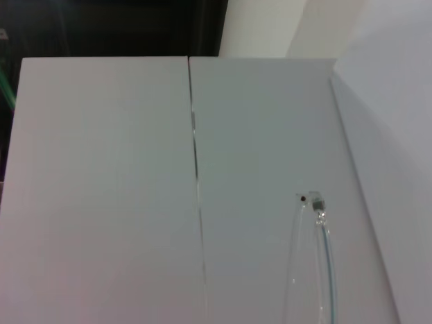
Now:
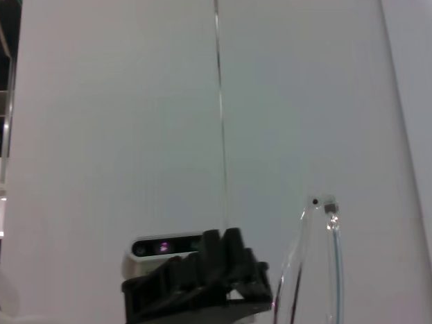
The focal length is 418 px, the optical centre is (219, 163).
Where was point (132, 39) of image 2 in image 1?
[118, 151]
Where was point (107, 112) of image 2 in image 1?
[90, 220]
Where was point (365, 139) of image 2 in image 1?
[338, 242]
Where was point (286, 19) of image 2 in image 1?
[260, 131]
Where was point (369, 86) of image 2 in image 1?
[338, 191]
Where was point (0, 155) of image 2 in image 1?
out of view
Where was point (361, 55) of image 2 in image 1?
[329, 162]
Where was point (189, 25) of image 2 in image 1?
[171, 136]
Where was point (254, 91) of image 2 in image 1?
[233, 197]
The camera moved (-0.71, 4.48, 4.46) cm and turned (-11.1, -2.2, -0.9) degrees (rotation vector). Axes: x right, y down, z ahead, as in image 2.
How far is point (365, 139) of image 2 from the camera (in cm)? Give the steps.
In image 1: (338, 242)
Lens distortion: small
With the camera's turn undone = (338, 242) rotated by (11.1, 2.2, 0.9) degrees = (353, 162)
Shift in y = 162 - 139 = 23 px
Pixels from centre = 162 - 163 = -1 px
Depth = (focal length * move down - pixels from centre * move ahead) / shift = (418 * 4.48 - (-1) * 4.46) / 23 = (1872.64 - (-4.46)) / 23 = 1877.1 / 23 = 81.6 cm
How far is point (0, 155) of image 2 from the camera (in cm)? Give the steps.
In image 1: out of view, so can't triangulate
Depth ~ 332.9 cm
